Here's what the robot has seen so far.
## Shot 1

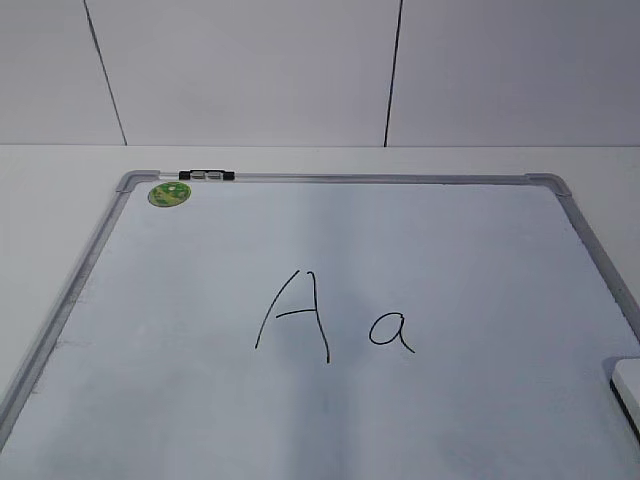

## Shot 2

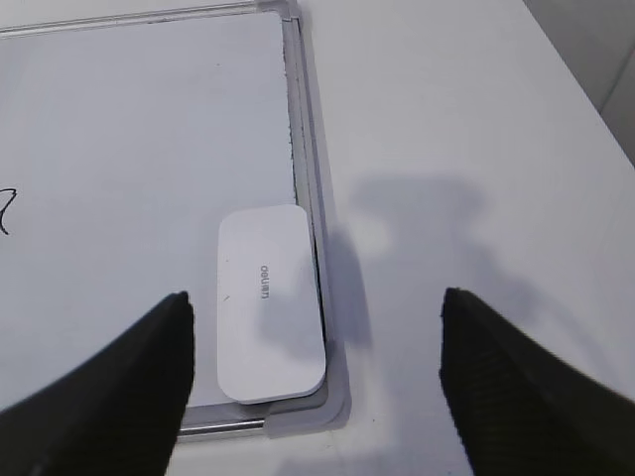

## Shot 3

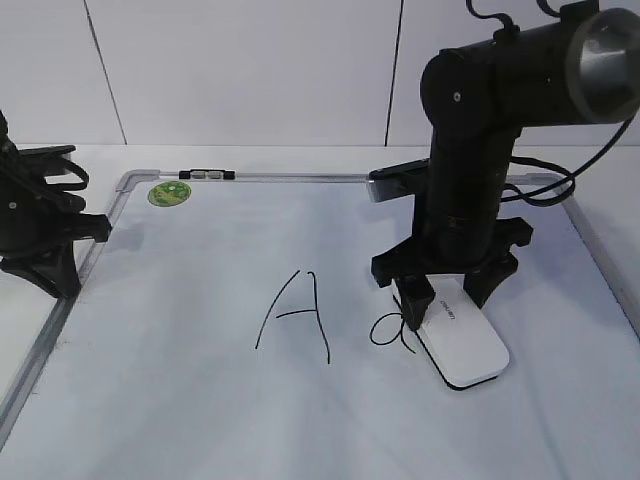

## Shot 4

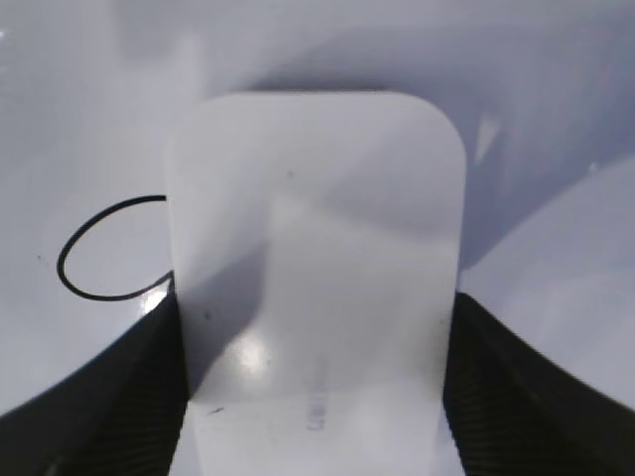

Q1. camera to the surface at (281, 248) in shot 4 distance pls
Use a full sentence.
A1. The z-distance from the camera to the surface at (281, 248) in shot 4 is 10.3 centimeters.

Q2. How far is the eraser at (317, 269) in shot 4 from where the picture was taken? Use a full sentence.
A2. The camera depth at the eraser at (317, 269) in shot 4 is 10.4 centimeters.

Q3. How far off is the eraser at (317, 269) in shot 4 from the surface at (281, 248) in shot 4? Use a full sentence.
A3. distance from the surface at (281, 248) in shot 4 to the eraser at (317, 269) in shot 4 is roughly 0.9 centimeters

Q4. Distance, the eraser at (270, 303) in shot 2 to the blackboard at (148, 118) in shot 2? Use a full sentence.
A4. Going straight from the eraser at (270, 303) in shot 2 to the blackboard at (148, 118) in shot 2 covers 24.4 centimeters.

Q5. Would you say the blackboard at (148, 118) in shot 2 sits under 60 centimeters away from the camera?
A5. yes

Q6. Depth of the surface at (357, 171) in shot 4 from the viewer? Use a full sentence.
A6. The camera's distance to the surface at (357, 171) in shot 4 comes out to 9.9 centimeters.

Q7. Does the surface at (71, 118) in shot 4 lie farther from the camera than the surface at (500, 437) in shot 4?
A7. yes

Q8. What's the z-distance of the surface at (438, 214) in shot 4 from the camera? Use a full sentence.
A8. The picture puts the surface at (438, 214) in shot 4 at a depth of 10.1 centimeters.

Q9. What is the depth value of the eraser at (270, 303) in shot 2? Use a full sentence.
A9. The eraser at (270, 303) in shot 2 is at a depth of 29.2 centimeters.

